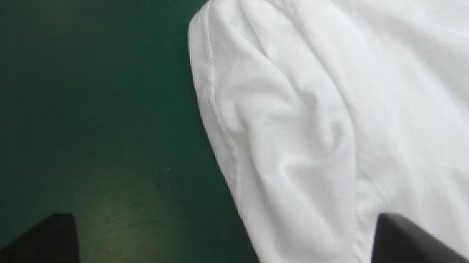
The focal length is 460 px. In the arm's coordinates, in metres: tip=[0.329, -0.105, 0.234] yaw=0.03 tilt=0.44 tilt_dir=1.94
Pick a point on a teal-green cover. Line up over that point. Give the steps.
Teal-green cover: at (34, 37)
Where the gripper would land: (263, 195)
Error right in the image ≈ -0.150 m
Error up in the image ≈ 0.101 m
Image right, in the arm's axes = (cos(yaw), sin(yaw)) = (cos(0.03), sin(0.03)) = (1.000, 0.030)
Image up, in the arm's axes = (-sin(yaw), cos(yaw)) = (-0.030, 1.000)
Move = error right × image right + error up × image up = -0.150 × (1.000, 0.030) + 0.101 × (-0.030, 1.000) = (-0.153, 0.097) m
New position = tip + move = (0.329, -0.105) + (-0.153, 0.097) = (0.176, -0.008) m
Length of the move = √((-0.153)² + 0.097²) = 0.181 m
Lined up already (within 0.02 m)? 0.181 ≥ 0.02, so no
